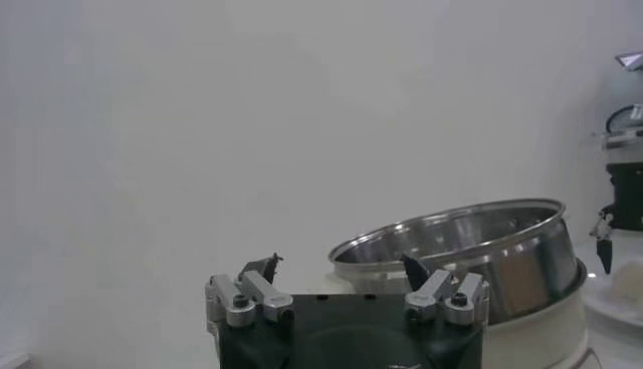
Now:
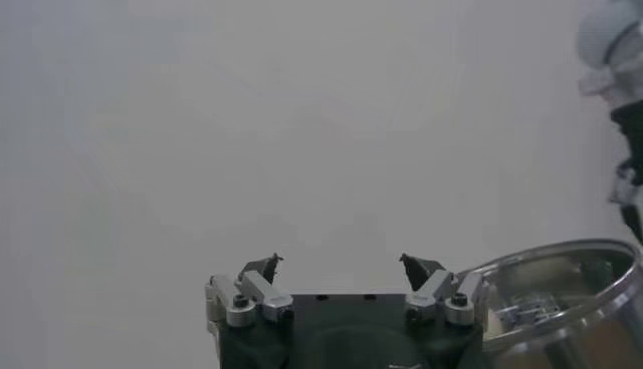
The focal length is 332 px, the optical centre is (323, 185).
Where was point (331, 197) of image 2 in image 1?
[303, 133]
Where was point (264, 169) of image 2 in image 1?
[241, 94]
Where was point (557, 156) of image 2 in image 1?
[519, 134]
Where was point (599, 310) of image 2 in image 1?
[520, 243]
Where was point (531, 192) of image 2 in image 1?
[489, 162]
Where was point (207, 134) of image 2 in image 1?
[185, 45]
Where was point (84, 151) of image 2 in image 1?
[45, 36]
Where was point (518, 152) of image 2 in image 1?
[486, 124]
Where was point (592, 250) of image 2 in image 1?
[528, 208]
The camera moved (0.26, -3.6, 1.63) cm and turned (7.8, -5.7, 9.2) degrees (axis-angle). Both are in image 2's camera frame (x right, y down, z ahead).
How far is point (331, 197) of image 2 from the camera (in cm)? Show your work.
In image 1: (303, 133)
Lens distortion: small
Without the rotation = (303, 133) rotated by (-7.8, 5.7, -9.2) degrees = (332, 180)
Disparity in y = 180 − 197 = -17 px
Pixels from centre = 180 − 185 = -5 px
Depth = (focal length × move down − pixels from centre × move ahead) / disparity = (332 × (-3.6) − (-5) × 1.63) / (-17) = (-1195.2 − (-8.15)) / (-17) = -1187.05 / (-17) = 69.8 cm
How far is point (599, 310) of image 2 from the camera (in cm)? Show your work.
In image 1: (520, 243)
Lens distortion: small
Without the rotation = (520, 243) rotated by (-7.8, 5.7, -9.2) degrees = (586, 258)
Disparity in y = 258 − 310 = -52 px
Pixels from centre = 258 − 185 = 73 px
Depth = (focal length × move down − pixels from centre × move ahead) / disparity = (332 × (-3.6) − 73 × 1.63) / (-52) = (-1195.2 − 118.99) / (-52) = -1314.19 / (-52) = 25.3 cm
